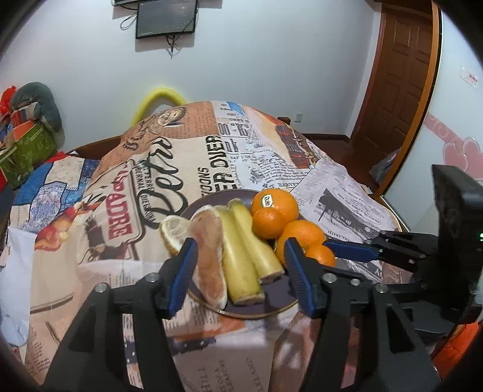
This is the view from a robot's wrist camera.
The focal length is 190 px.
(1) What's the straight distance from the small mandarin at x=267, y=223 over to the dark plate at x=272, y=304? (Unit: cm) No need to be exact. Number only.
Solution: 9
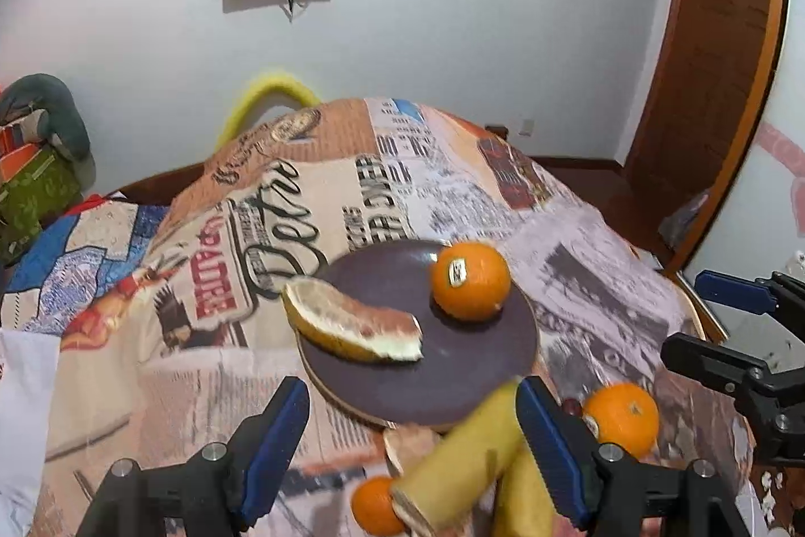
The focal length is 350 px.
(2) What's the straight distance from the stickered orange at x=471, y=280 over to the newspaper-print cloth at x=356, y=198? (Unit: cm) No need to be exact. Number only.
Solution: 24
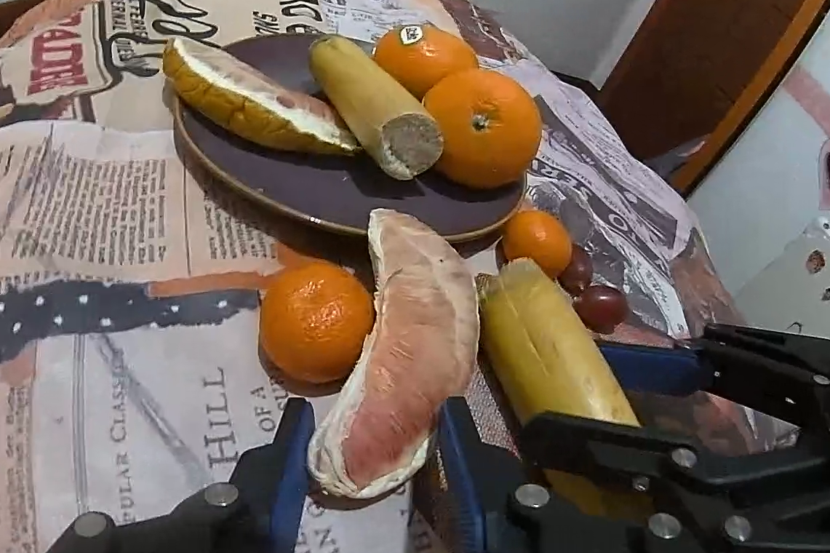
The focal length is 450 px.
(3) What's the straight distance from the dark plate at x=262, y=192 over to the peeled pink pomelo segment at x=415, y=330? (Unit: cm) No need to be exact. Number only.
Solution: 8
